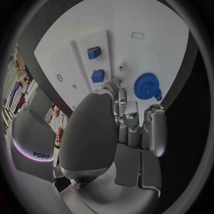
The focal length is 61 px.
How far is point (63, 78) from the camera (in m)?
0.133
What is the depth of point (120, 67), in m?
0.098
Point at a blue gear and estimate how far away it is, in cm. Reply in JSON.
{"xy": [146, 86], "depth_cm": 10.8}
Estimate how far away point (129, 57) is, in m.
0.093
